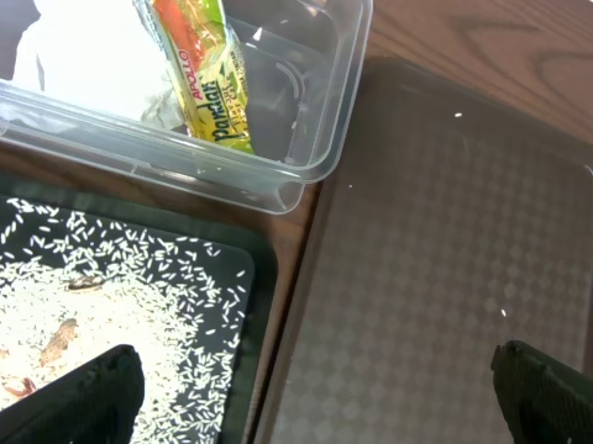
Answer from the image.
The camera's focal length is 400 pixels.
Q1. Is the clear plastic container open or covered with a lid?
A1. The clear plastic container is open at the top.

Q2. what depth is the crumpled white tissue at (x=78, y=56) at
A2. 0.277 m

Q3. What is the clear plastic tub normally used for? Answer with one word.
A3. Storage

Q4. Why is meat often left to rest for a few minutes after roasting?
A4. Resting lets the juices settle back into the meat so it stays moist when cut.

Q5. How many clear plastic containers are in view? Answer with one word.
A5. One

